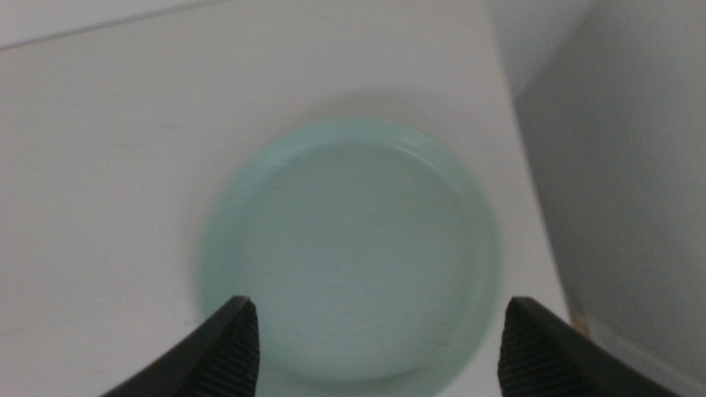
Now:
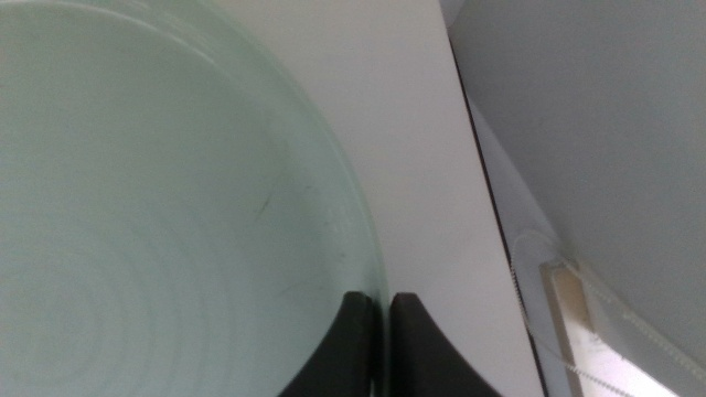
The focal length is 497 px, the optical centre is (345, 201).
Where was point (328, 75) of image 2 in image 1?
[472, 152]
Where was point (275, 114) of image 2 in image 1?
[450, 166]
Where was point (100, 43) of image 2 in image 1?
[382, 136]
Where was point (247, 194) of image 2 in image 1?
[439, 197]
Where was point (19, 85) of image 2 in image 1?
[348, 150]
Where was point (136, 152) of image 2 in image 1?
[393, 179]
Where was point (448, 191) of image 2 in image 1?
[522, 200]
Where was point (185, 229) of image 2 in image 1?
[413, 210]
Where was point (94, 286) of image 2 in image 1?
[373, 232]
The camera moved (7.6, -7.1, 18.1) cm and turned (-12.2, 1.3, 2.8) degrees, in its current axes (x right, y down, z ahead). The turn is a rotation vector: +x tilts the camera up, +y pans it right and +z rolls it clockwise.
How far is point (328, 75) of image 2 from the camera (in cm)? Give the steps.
Match in image 1: (472, 152)
Lens distortion: small
Corrected for the turn = (472, 152) rotated by (12.2, -1.3, -2.8) degrees = (460, 35)
Parallax in x = 460 - 328 = 132 px
Pixels from centre = 460 - 345 = 115 px
Depth = (focal length · move right - pixels from centre · move ahead) / parallax = (497 · 7.6 - 115 · 18.1) / 132 = (3777.2 - 2081.5) / 132 = 1695.7 / 132 = 12.8 cm
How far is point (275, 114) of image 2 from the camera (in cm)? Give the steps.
Match in image 1: (450, 166)
Lens distortion: small
Corrected for the turn = (450, 166) rotated by (12.2, -1.3, -2.8) degrees = (438, 52)
Parallax in x = 438 - 275 = 163 px
Pixels from centre = 438 - 345 = 93 px
Depth = (focal length · move right - pixels from centre · move ahead) / parallax = (497 · 7.6 - 93 · 18.1) / 163 = (3777.2 - 1683.3) / 163 = 2093.9 / 163 = 12.8 cm
